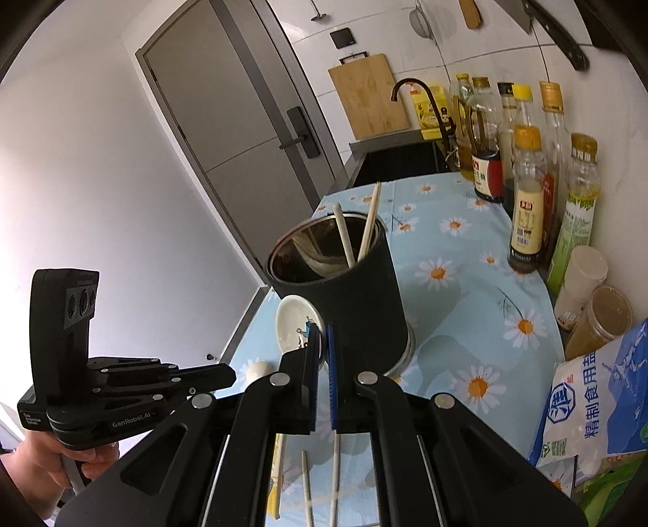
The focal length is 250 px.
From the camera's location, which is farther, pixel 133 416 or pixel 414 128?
pixel 414 128

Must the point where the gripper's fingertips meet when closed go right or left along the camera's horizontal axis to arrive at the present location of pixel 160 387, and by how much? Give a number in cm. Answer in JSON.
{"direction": "left", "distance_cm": 10.8}

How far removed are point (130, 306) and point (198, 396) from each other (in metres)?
1.383

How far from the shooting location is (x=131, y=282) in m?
1.045

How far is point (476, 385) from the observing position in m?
0.200

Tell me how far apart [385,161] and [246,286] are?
1360 millimetres

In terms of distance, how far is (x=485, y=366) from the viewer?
0.690 feet

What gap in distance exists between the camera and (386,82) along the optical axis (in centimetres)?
78.7

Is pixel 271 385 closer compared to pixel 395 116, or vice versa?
pixel 271 385

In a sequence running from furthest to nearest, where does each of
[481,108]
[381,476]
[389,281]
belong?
[481,108], [389,281], [381,476]

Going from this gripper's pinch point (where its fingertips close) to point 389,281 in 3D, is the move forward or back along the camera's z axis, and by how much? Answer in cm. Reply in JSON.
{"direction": "forward", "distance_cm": 7.1}

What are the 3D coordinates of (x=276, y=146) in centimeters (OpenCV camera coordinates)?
(-23.4, -63.6, 117.0)

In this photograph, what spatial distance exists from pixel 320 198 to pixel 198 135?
0.845m

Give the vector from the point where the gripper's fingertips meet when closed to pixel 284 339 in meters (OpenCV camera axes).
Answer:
(-0.023, 0.006, 0.014)

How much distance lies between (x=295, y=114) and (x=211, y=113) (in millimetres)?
519

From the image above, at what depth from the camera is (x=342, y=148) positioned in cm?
108.2

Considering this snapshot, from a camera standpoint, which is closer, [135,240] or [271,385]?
[271,385]

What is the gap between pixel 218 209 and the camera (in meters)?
1.546

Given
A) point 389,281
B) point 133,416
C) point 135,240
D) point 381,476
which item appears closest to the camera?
point 381,476

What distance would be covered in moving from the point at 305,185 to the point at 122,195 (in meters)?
1.043

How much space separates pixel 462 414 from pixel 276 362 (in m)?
0.306

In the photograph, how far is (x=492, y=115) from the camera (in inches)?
12.11

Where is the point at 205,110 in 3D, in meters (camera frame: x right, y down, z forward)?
(-0.654, -0.889, 1.085)

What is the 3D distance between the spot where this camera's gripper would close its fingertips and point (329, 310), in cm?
5.5

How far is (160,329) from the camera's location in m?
1.187

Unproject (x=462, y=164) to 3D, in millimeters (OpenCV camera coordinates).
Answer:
(354, -260, 512)

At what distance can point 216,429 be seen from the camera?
62 millimetres
